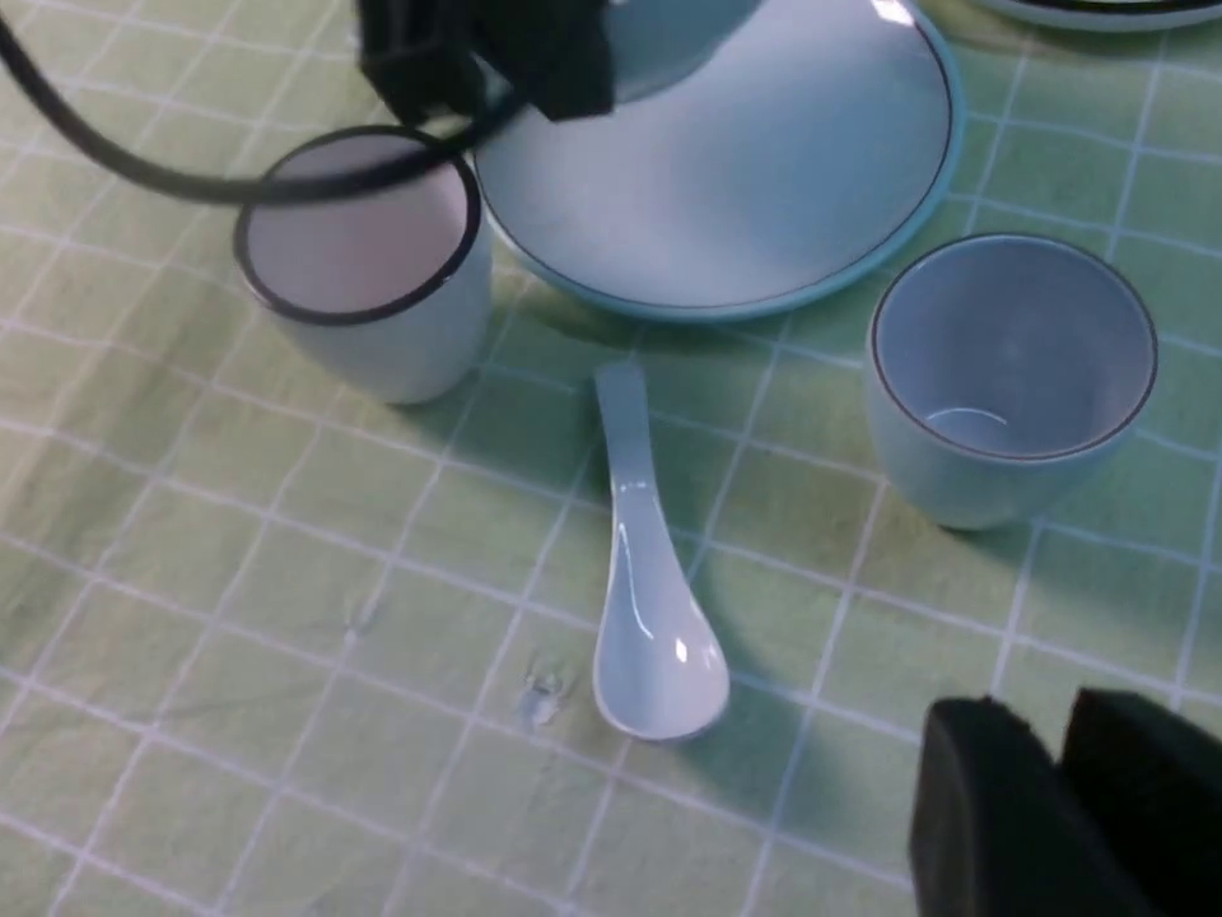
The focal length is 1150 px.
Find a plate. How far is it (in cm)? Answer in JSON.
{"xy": [709, 205], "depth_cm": 43.2}
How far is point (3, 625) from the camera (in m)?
0.392
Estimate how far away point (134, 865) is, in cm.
35.0
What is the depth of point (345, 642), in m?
0.375
